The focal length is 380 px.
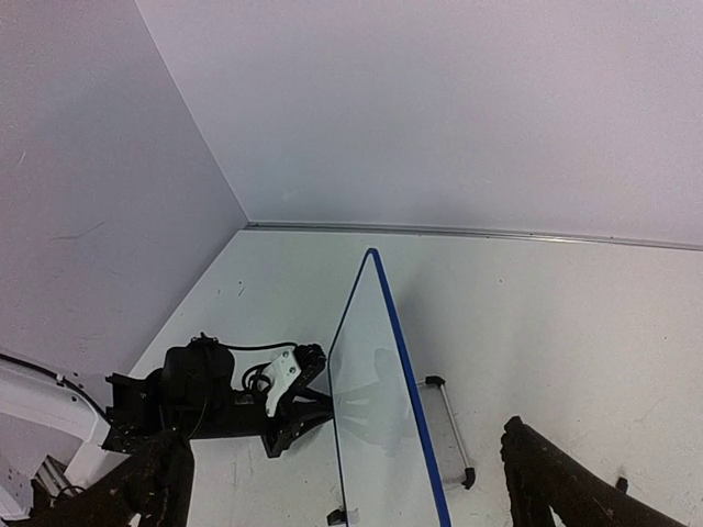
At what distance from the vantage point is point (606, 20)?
0.334m

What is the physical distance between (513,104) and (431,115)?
0.440 ft

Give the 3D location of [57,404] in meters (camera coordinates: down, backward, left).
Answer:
(0.132, -0.268, 0.269)

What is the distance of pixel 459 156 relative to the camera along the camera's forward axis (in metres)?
0.594

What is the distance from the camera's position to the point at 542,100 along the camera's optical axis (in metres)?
0.460

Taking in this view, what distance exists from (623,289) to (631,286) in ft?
0.052

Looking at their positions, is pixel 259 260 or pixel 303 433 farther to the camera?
pixel 259 260

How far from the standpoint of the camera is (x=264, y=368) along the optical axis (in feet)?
1.418

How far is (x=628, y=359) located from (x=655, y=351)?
4.3 centimetres

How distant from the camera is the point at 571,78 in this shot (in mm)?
416

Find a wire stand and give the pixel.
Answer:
(455,424)

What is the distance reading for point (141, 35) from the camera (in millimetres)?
624

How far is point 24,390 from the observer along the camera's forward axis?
251mm

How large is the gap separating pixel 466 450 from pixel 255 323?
1.384 feet

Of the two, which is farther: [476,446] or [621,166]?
[621,166]

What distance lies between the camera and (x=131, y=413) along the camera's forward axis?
317 mm

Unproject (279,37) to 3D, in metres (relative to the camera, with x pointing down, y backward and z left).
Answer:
(-0.384, -0.560, 0.110)

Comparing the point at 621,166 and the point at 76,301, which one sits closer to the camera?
the point at 621,166
